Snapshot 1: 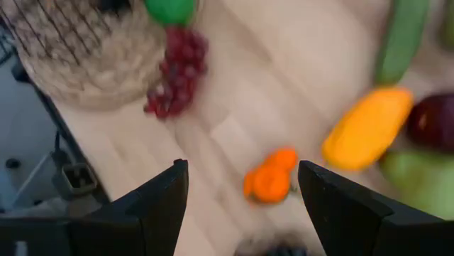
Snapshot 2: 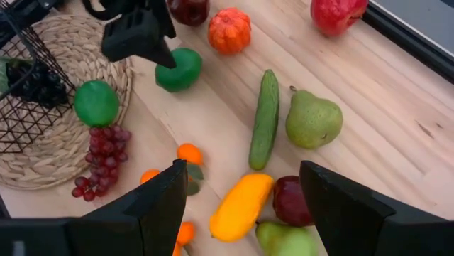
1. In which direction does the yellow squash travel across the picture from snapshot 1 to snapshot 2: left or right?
Left.
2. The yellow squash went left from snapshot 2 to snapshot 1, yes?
No.
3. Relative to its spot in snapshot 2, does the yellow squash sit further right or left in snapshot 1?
Right.
